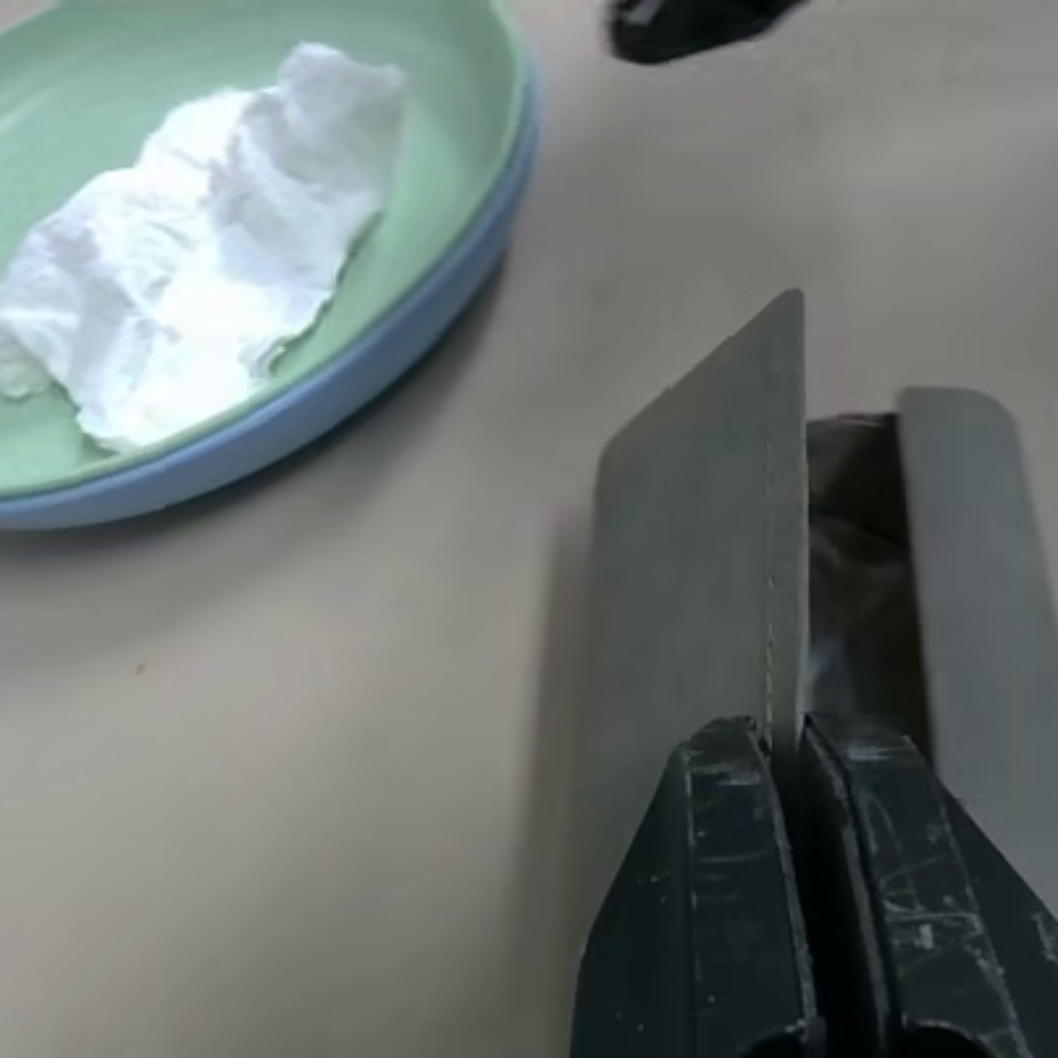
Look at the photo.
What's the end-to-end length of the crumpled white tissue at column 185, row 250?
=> Around 99mm, longest side.
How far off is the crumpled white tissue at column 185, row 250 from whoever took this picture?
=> Close to 229mm.
